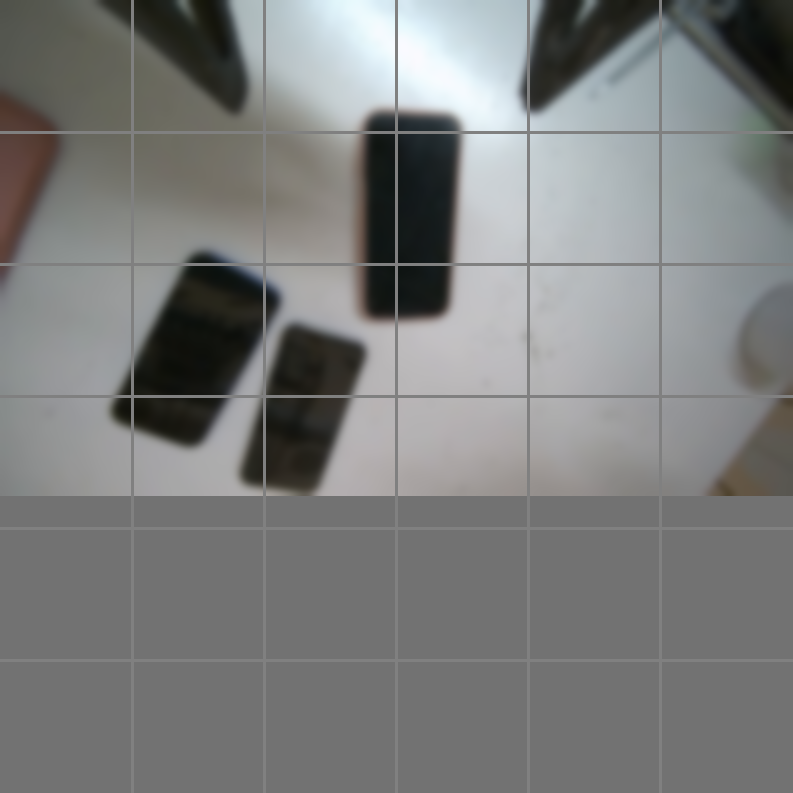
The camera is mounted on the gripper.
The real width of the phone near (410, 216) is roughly 7.2 centimetres.
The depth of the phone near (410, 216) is 21.5 centimetres.
